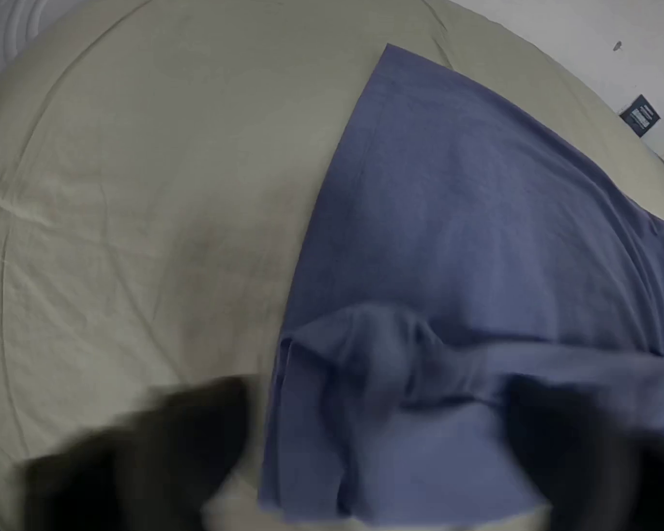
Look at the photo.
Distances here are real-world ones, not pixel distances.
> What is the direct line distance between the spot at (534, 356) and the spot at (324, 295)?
11.7 centimetres
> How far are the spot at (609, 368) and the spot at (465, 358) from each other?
13.1 centimetres
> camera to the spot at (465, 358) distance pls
11.1 centimetres
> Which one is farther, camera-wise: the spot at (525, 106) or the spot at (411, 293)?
The spot at (525, 106)
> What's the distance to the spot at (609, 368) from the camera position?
11.4 centimetres
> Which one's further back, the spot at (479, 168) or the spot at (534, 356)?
The spot at (479, 168)
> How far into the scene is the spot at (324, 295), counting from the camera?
13.1 centimetres
